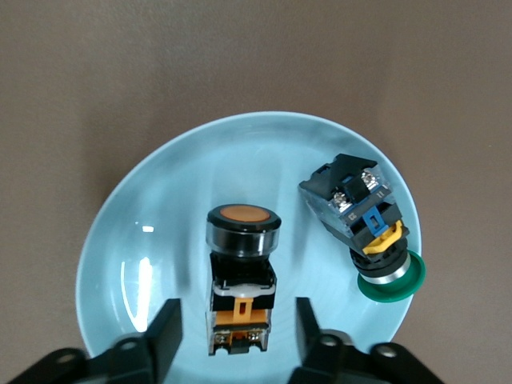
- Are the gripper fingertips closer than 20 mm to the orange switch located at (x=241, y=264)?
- No
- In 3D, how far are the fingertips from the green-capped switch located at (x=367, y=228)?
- 80 mm
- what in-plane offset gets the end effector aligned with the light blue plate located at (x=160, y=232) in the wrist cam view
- 40 mm to the left, 44 mm up
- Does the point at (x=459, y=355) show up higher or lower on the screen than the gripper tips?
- Lower
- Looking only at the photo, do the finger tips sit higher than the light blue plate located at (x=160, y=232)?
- No
